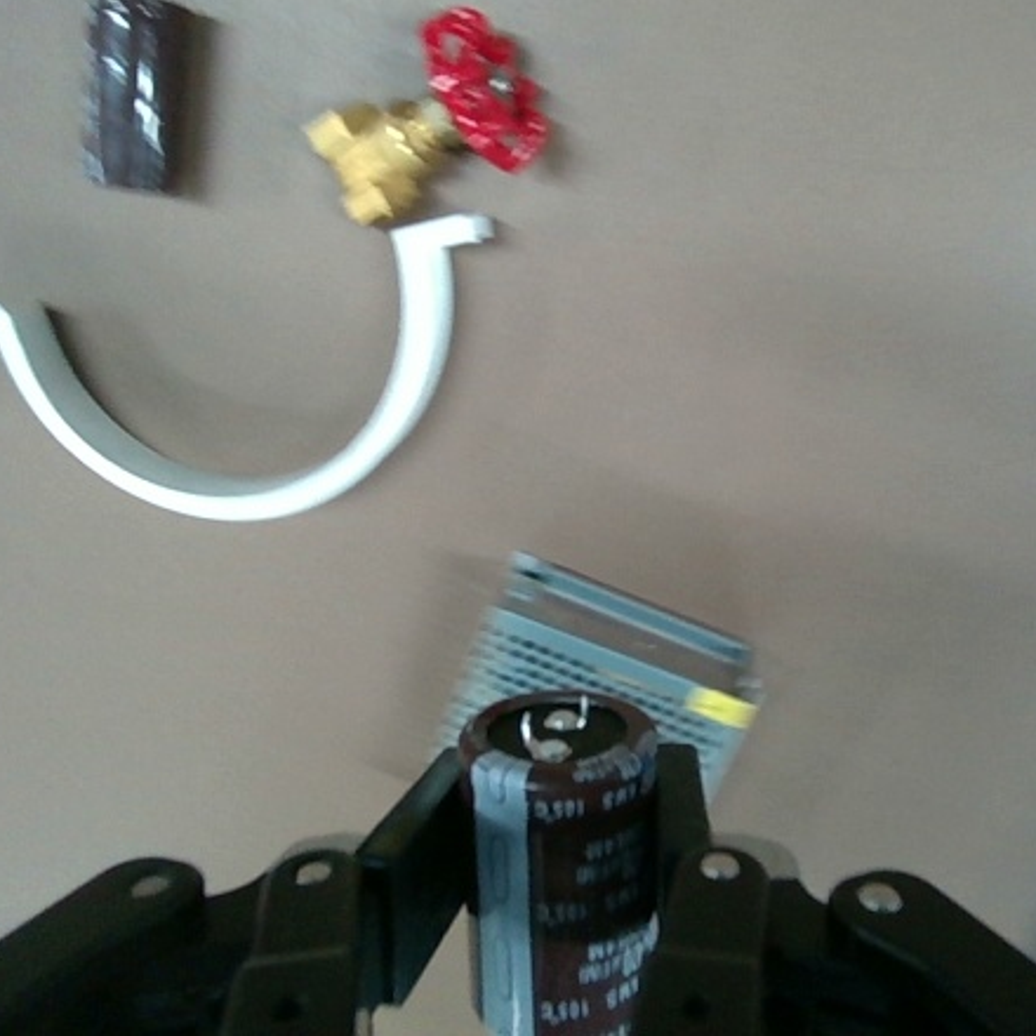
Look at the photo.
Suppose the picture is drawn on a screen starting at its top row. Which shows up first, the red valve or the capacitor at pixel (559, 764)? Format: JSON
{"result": "the red valve"}
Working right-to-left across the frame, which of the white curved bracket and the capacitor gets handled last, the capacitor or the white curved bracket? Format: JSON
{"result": "the white curved bracket"}
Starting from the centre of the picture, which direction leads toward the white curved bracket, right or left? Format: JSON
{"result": "left"}
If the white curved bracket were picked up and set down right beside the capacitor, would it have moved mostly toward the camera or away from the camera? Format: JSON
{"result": "toward the camera"}
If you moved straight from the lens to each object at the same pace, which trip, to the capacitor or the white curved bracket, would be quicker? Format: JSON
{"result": "the capacitor"}
